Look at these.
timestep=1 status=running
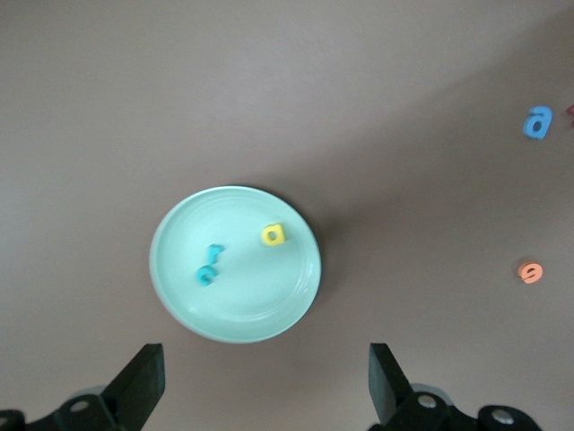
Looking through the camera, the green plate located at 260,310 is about 43.8 cm away.
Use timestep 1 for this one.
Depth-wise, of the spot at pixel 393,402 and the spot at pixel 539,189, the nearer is the spot at pixel 393,402.
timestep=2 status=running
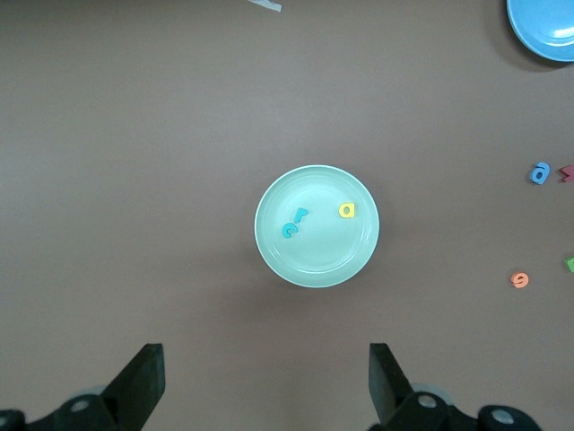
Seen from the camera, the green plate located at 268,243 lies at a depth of 56.2 cm.
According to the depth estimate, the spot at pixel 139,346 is 60.3 cm from the camera.
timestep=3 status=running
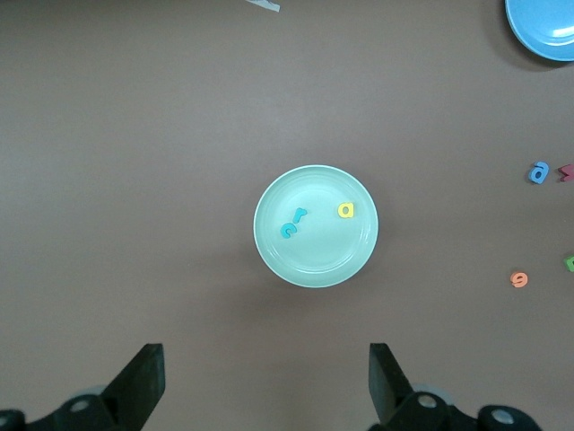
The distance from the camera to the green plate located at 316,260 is 57.8 cm.
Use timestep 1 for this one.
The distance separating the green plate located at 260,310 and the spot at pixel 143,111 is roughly 27.0 cm.
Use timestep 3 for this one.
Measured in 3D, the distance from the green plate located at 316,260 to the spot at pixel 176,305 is 25.1 cm.
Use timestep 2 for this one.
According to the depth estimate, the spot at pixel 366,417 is 62.3 cm from the camera.
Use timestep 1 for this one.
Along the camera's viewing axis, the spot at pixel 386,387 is 12.1 cm out.
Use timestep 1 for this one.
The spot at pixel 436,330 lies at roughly 45.3 cm from the camera.
